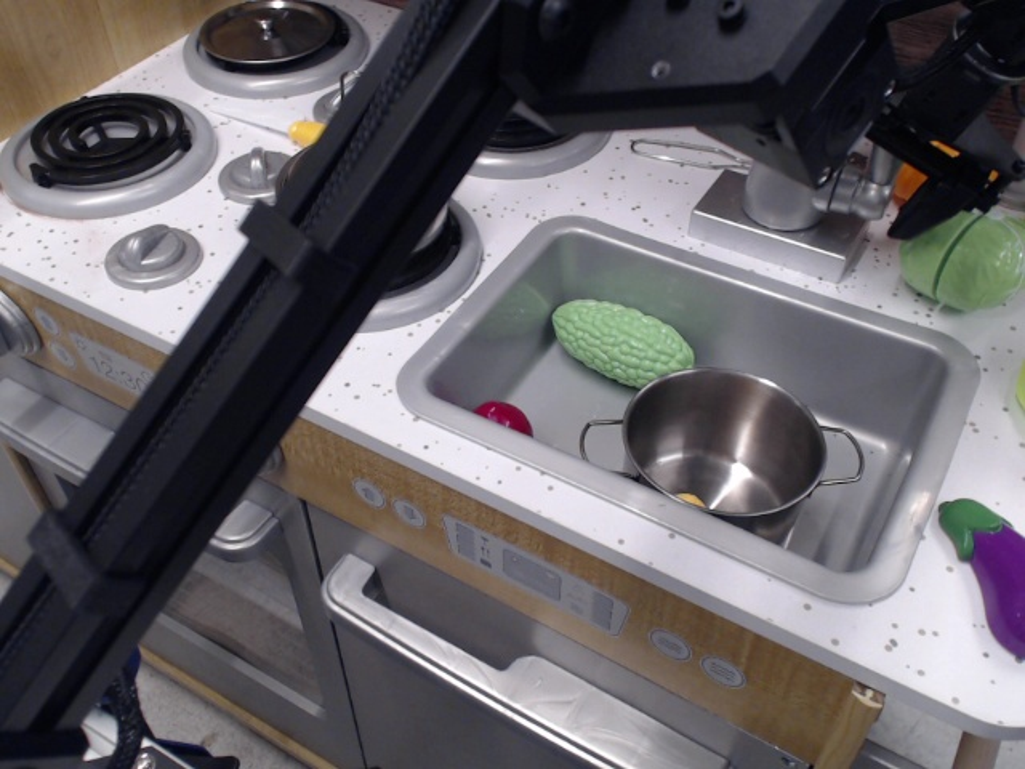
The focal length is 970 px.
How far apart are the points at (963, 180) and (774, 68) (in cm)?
34.4
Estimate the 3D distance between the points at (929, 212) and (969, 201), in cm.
2.0
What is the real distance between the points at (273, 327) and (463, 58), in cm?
6.0
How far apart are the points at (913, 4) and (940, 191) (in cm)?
21.3
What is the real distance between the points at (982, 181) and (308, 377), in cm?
39.2
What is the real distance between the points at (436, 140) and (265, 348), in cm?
5.0
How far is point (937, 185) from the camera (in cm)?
48.6
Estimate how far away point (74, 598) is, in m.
0.184
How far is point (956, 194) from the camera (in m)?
0.467
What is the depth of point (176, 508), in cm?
18.7
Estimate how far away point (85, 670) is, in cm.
19.4
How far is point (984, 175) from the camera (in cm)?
46.3
